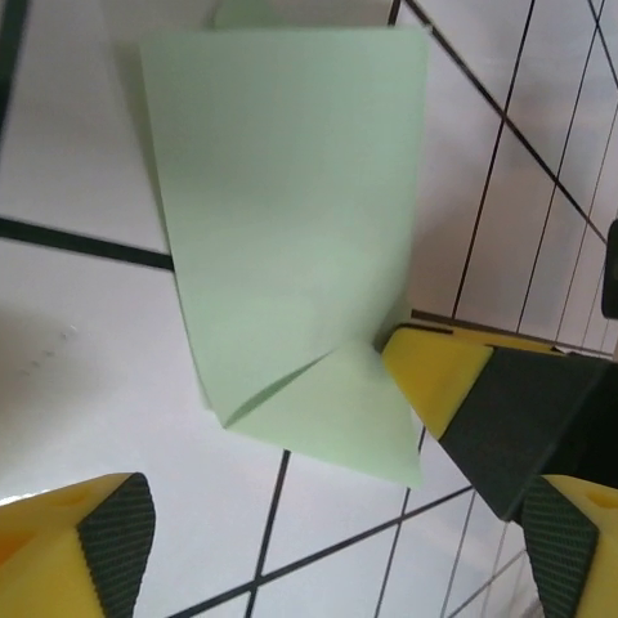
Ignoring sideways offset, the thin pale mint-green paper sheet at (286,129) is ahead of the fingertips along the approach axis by 76 mm.
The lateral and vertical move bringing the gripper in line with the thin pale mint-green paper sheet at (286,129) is 14 mm to the left and 55 mm up.
